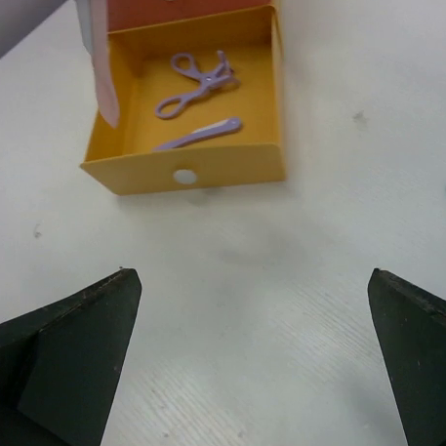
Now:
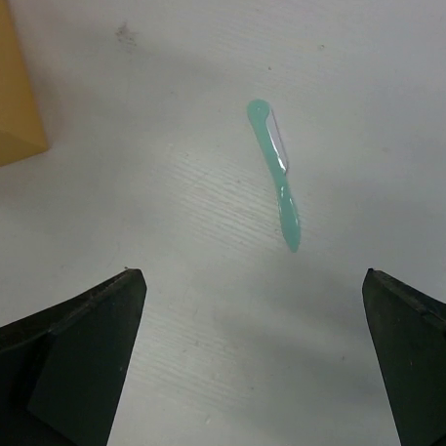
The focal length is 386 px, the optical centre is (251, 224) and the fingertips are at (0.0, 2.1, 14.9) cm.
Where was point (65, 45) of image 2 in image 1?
[314, 117]
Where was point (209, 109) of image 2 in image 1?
[415, 178]
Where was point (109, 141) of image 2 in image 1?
[331, 184]
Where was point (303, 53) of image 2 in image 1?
out of view
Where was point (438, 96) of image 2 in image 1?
out of view
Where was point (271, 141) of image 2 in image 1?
out of view
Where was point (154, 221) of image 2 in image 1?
[354, 247]
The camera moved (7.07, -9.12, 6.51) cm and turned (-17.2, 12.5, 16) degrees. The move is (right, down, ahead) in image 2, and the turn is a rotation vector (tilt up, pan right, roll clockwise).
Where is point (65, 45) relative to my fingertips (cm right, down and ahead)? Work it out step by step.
Same point in image 1: (314, 117)
Lens distortion: small
With the camera's turn undone = (314, 117) rotated by (17.2, -12.5, -16) degrees = (178, -25)
Disparity in x = 178 − 65 = 113 px
Pixels from centre = 178 − 251 = -73 px
Depth = (focal length × move right − pixels from centre × move ahead) / disparity = (386 × 7.07 − (-73) × 6.51) / 113 = (2729.02 − (-475.23)) / 113 = 3204.25 / 113 = 28.4 cm
Right of the camera ≈ -13.8 cm
Down from the camera ≈ -13.3 cm
From the fingertips = (right, down, depth) − fingertips = (-13.8, -13.3, 28.4) − (0.0, 2.1, 14.9) = (-13.8, -15.4, 13.5) cm
Would closing now pinch that exact spot? no
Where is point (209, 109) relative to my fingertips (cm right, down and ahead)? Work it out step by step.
Same point in image 1: (415, 178)
Lens distortion: small
With the camera's turn undone = (415, 178) rotated by (17.2, -12.5, -16) degrees = (298, 25)
Disparity in x = 298 − 209 = 89 px
Pixels from centre = 298 − 251 = 47 px
Depth = (focal length × move right − pixels from centre × move ahead) / disparity = (386 × 7.07 − 47 × 6.51) / 89 = (2729.02 − 305.97) / 89 = 2423.05 / 89 = 27.2 cm
Right of the camera = (x − centre x) × depth / focal length = (209 − 251) × 27.2 / 386 = -3.0 cm
Down from the camera = (y − centre y) × depth / focal length = (109 − 224) × 27.2 / 386 = -8.1 cm
From the fingertips = (right, down, depth) − fingertips = (-3.0, -8.1, 27.2) − (0.0, 2.1, 14.9) = (-3.0, -10.2, 12.3) cm
Would closing now pinch that exact spot? no
